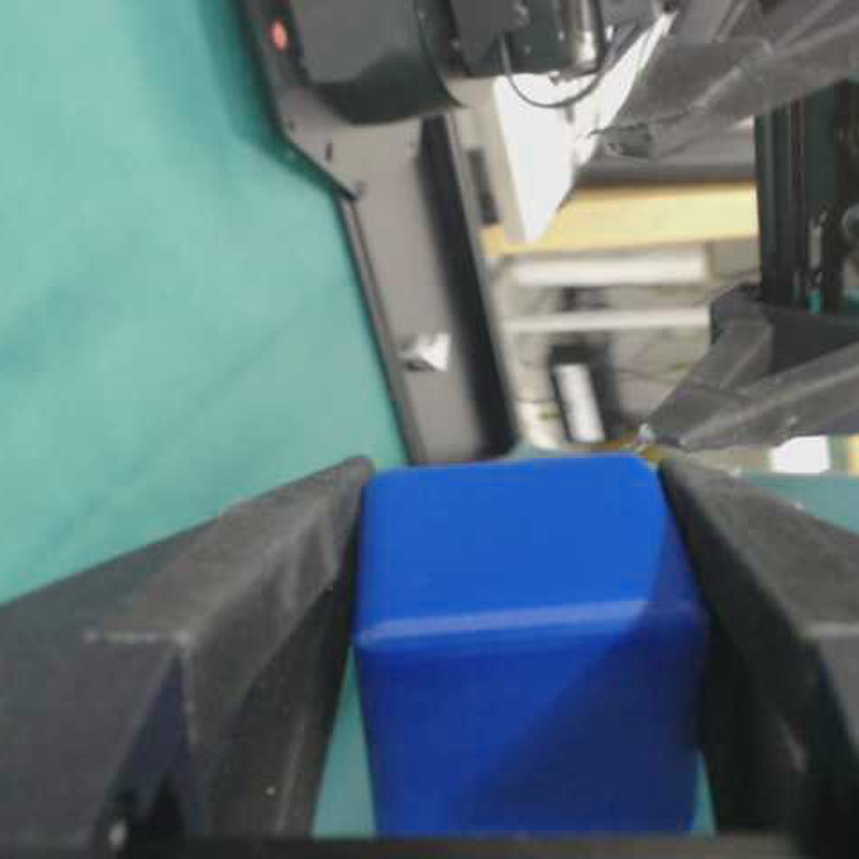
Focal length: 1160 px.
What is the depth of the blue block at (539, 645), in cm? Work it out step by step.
Physical size ≈ 3.6 cm
Opposite edges: (356, 648), (704, 643)
Apparent size = sqrt((704 - 356)^2 + (648 - 643)^2) = 348 px
Depth = focal length * physical size / apparent size = 1160 * 3.6 / 348 = 12.0 cm
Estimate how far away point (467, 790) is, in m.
0.130
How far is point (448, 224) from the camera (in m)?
0.806
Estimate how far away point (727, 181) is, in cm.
199.2
